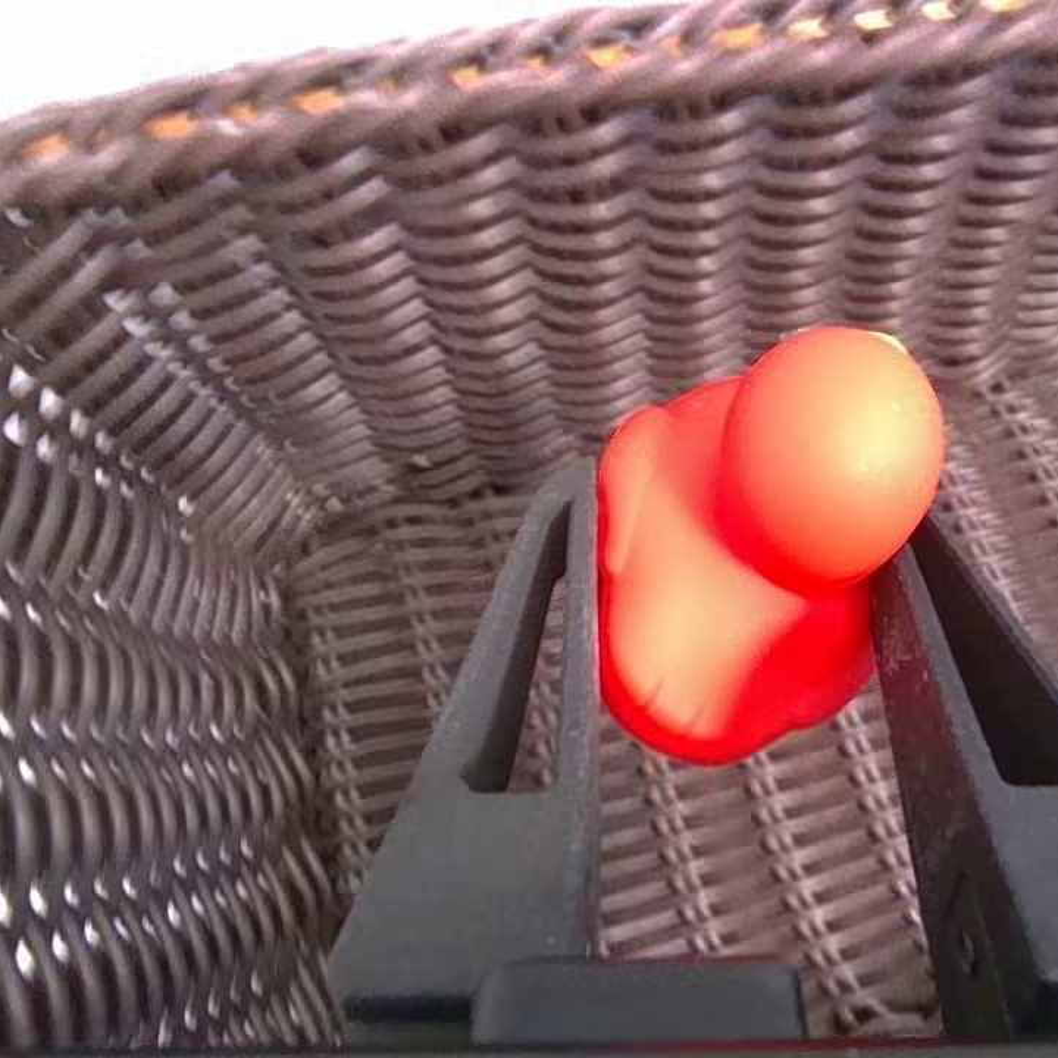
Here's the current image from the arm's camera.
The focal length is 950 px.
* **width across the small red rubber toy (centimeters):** 3.2
